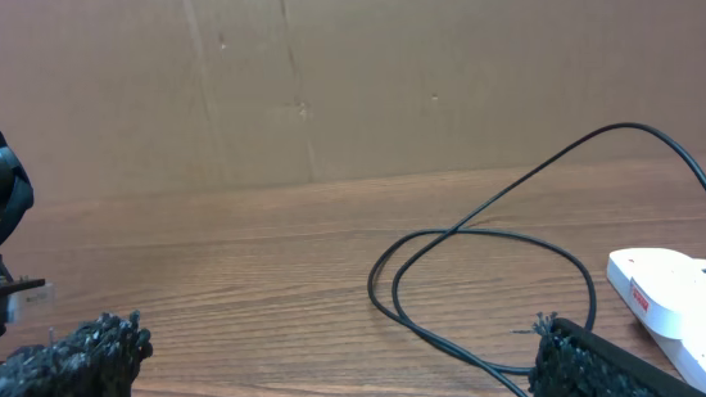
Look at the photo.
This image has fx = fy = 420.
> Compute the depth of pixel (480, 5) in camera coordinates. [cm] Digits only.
52.0
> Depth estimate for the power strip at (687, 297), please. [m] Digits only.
0.272
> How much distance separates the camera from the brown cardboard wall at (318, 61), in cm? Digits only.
57.1
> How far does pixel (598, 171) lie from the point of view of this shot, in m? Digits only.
0.548
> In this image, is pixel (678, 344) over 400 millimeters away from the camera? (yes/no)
No.
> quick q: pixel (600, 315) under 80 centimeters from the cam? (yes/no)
Yes.
